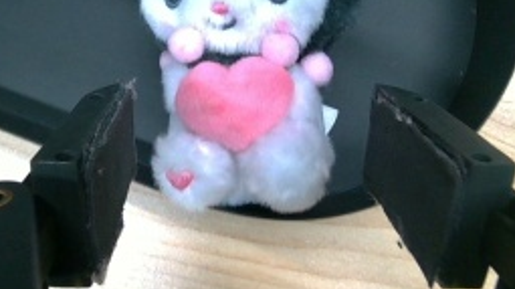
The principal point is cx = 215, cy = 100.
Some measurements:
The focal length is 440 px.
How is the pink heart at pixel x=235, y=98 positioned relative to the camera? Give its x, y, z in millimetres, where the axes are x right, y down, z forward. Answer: [5, -1, 113]
